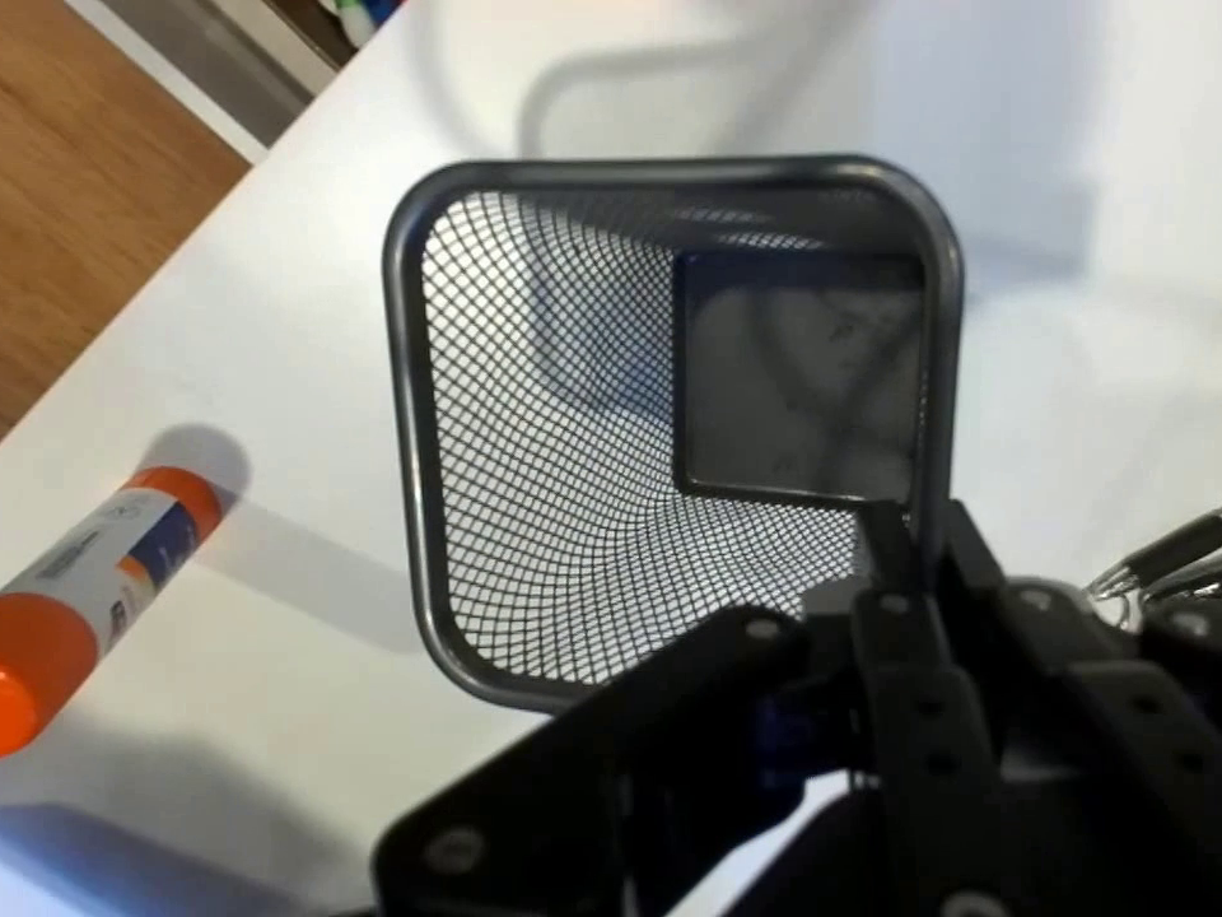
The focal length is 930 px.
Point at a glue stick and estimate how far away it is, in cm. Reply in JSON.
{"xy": [14, 657], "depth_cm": 19.2}
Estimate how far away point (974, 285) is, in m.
0.301
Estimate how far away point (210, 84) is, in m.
0.494
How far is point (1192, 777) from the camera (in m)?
0.087
